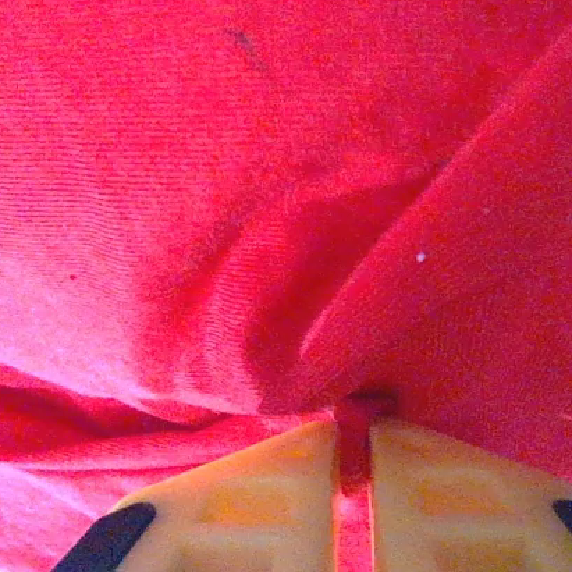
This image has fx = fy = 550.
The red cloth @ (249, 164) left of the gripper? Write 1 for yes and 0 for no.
1
